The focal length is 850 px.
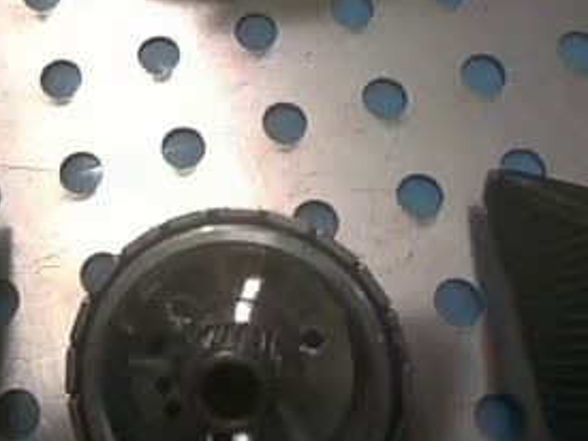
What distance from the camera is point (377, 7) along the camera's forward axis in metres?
0.13

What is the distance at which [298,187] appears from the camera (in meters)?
0.12

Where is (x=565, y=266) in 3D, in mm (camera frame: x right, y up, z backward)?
(27, -4, -92)

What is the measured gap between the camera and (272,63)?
4.85 inches

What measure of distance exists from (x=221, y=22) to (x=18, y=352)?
0.184ft

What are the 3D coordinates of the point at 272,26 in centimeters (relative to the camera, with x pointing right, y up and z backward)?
(-0.3, 2.9, -12.5)

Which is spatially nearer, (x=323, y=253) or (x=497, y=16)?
(x=323, y=253)

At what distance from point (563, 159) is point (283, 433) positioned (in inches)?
2.21

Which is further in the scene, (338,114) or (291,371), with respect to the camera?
(338,114)

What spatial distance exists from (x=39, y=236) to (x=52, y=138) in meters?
0.01

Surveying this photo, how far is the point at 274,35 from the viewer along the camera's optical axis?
4.89 inches

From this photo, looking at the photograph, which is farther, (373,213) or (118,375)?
(373,213)

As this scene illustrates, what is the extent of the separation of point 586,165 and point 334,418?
0.172 ft

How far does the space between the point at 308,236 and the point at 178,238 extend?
0.01 m

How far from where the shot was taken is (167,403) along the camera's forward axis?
94 mm

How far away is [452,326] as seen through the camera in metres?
0.11

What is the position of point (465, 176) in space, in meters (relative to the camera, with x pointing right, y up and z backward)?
(0.023, 0.006, -0.120)

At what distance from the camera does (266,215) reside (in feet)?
0.34

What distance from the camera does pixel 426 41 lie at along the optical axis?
0.12 metres

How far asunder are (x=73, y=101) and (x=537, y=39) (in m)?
0.07

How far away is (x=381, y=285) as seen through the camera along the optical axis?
0.376ft
